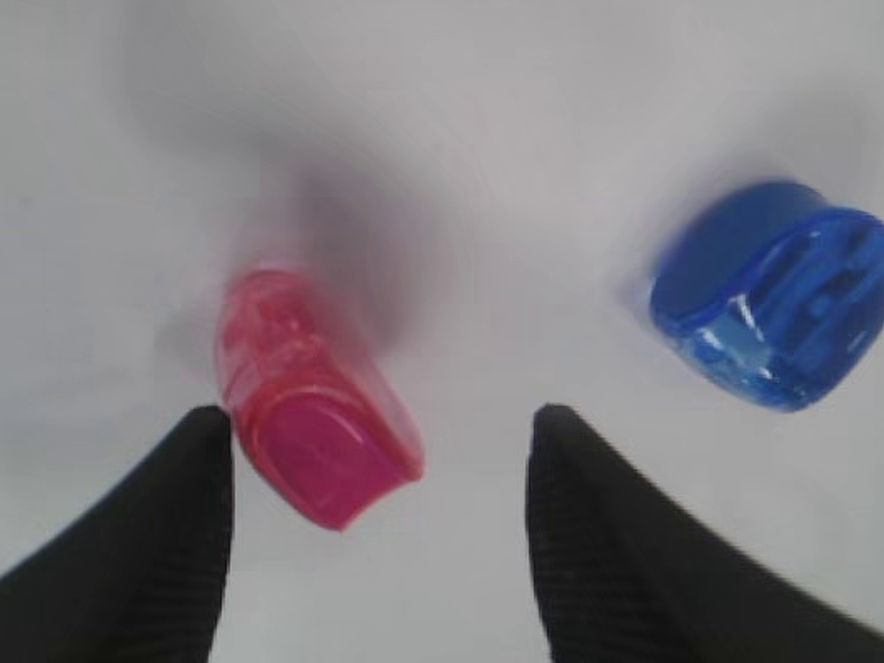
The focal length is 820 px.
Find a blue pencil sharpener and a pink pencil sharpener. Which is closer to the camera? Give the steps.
Blue pencil sharpener: at (778, 296), depth ≈ 14.6 cm
Pink pencil sharpener: at (309, 425), depth ≈ 11.3 cm
Comparison: 11.3 < 14.6
Answer: pink pencil sharpener
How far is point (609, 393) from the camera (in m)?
0.167
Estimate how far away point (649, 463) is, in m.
0.177
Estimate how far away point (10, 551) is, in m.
0.151
